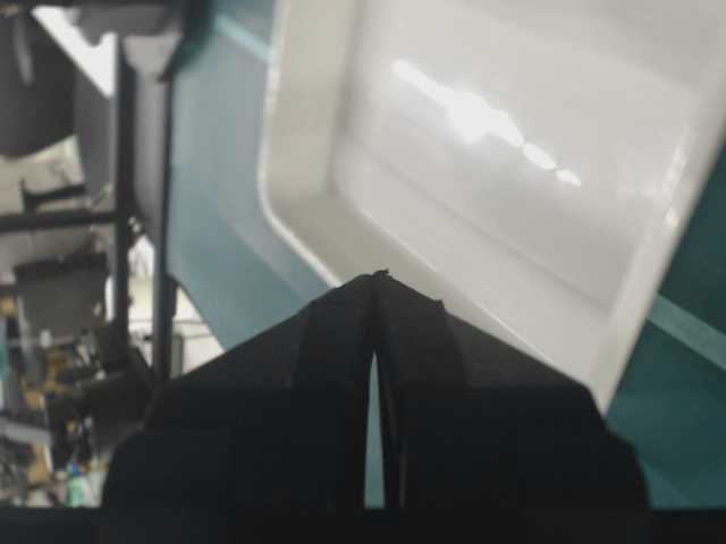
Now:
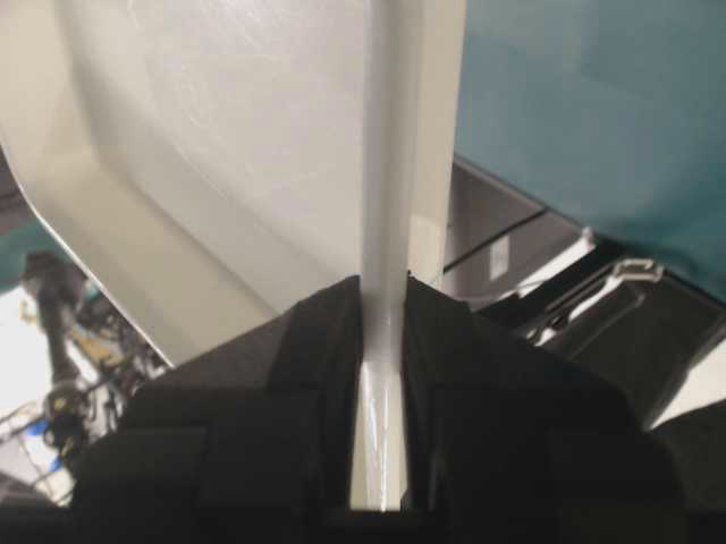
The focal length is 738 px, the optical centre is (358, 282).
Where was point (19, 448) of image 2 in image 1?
out of view
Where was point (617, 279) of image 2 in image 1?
out of view
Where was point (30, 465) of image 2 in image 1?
out of view
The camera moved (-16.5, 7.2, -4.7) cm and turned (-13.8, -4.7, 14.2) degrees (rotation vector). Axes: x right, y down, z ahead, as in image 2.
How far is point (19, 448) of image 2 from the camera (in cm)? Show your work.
Match in image 1: out of view, so can't triangulate
Depth ≈ 361.8 cm
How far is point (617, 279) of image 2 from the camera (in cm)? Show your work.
Match in image 1: out of view, so can't triangulate
Depth ≈ 61.1 cm
